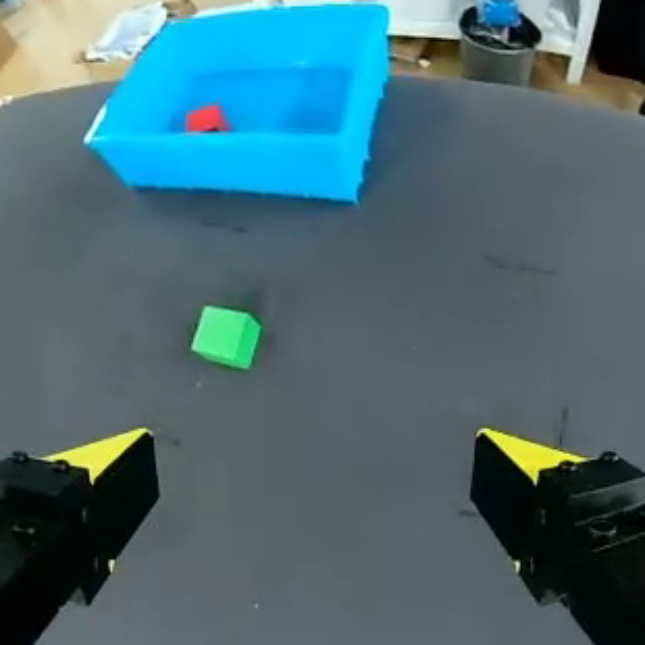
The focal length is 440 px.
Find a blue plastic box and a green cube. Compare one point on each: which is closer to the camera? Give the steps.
Blue plastic box: at (296, 73), depth ≈ 38.6 cm
Green cube: at (225, 338), depth ≈ 25.7 cm
Comparison: 25.7 < 38.6
Answer: green cube
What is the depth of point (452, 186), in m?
0.31
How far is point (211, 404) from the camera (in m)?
0.27
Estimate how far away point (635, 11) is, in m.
1.01
